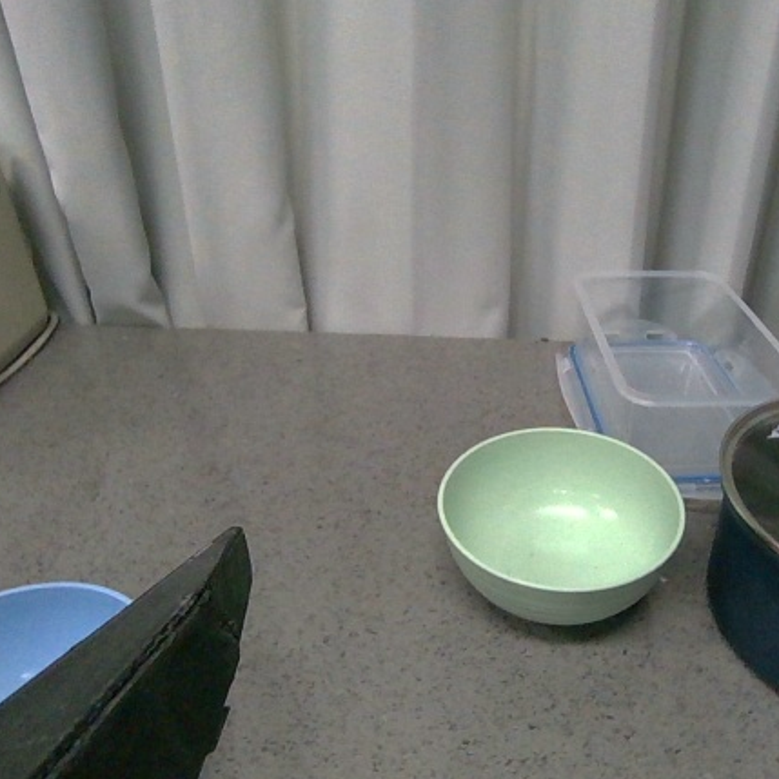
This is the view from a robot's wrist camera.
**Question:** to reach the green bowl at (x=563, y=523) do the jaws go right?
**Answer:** yes

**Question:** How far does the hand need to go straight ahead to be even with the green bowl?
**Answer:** 269 millimeters

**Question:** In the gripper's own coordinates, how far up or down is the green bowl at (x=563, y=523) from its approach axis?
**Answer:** 230 millimeters down

